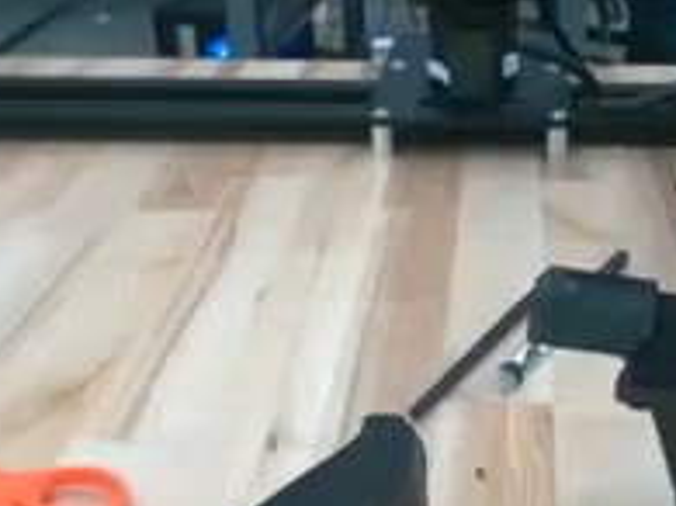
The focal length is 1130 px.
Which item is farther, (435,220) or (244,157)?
(244,157)

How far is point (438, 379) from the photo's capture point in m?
0.447

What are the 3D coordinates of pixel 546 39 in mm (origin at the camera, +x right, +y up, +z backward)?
(138, 140, -730)

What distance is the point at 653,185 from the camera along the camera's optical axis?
63.1 centimetres

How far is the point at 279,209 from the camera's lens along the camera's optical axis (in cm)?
62.7

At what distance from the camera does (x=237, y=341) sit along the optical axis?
495 millimetres

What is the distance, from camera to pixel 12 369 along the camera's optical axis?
48.7cm

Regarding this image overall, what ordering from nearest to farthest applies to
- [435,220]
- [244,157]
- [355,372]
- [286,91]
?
1. [355,372]
2. [435,220]
3. [244,157]
4. [286,91]

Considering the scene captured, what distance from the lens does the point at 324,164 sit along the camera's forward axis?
68.7 cm

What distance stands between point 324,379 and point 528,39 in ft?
1.143

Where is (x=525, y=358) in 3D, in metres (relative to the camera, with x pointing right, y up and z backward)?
(0.078, -0.044, -0.458)

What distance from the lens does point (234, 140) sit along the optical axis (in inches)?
28.79

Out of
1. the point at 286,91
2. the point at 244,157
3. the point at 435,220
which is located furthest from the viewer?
the point at 286,91

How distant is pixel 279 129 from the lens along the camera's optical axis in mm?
726

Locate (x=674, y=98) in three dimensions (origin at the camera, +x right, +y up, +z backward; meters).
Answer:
(0.212, 0.098, -0.686)

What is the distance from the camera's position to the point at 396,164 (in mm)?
681

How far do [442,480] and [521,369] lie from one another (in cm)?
7.7

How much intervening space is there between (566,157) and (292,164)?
164mm

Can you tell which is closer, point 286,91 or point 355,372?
point 355,372

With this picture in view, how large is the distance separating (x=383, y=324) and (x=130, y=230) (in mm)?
171

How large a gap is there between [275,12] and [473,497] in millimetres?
1872

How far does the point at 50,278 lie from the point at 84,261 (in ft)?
0.076
